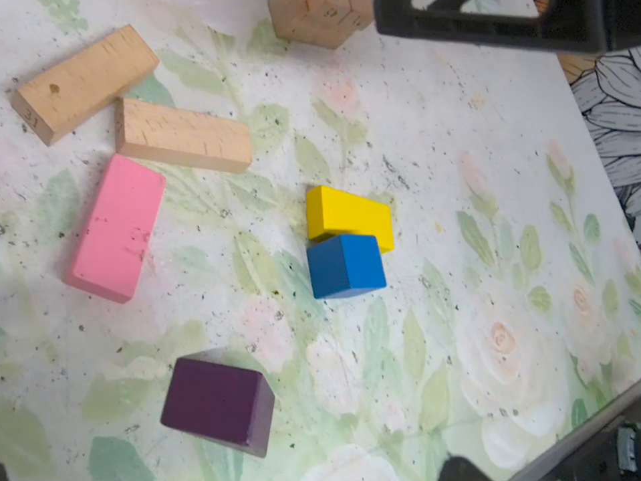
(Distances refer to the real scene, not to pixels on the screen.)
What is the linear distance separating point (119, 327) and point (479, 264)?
0.300 m

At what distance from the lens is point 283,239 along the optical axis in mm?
271

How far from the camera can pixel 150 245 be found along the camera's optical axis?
0.697 feet

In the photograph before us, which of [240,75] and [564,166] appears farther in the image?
[564,166]

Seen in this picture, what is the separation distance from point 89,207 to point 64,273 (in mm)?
33

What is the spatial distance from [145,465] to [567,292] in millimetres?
426

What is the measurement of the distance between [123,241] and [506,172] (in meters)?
0.398

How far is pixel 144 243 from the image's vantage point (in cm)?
19.6

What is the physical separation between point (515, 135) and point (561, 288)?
0.496ft

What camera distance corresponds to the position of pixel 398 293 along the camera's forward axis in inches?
12.82

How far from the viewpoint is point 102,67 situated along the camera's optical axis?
206mm

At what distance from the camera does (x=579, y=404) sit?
435mm

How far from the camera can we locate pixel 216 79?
0.892 ft

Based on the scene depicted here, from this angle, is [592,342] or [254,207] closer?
[254,207]

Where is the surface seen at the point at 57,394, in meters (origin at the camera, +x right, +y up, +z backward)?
(-0.107, -0.059, -0.168)

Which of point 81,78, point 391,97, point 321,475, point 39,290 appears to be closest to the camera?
point 39,290

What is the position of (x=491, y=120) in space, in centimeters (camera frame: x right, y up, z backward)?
(16.3, 11.3, -49.4)

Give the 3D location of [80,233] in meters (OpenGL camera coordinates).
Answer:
(-0.111, 0.003, -0.190)

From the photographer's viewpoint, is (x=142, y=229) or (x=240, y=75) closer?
(x=142, y=229)

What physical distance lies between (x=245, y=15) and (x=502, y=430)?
32.7 centimetres

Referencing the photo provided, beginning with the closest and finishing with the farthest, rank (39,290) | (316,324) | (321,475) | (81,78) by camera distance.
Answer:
(39,290)
(81,78)
(321,475)
(316,324)

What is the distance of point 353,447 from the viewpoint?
263 mm

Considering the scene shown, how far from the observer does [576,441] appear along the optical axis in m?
0.412
